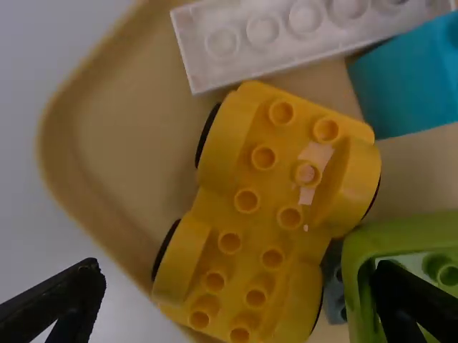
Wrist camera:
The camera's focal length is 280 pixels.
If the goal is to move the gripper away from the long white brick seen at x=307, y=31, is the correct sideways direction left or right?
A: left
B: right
A: left
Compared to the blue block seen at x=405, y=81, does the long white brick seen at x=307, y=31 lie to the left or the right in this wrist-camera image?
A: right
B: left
B: left
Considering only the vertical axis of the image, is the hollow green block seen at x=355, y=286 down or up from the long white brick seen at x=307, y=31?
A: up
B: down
B: down
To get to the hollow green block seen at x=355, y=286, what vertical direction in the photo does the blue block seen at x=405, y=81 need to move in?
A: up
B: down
B: down
